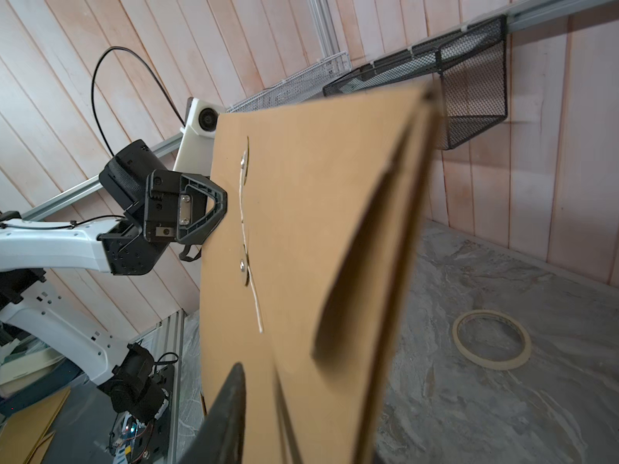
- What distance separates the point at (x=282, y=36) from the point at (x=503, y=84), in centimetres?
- 55.4 cm
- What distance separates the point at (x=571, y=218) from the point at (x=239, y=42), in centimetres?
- 78.5 cm
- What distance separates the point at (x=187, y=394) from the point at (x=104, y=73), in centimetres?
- 72.5 cm
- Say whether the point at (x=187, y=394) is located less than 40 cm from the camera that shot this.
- no
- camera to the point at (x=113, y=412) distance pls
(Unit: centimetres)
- 55.6 cm
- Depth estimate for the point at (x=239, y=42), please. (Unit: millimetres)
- 668 mm
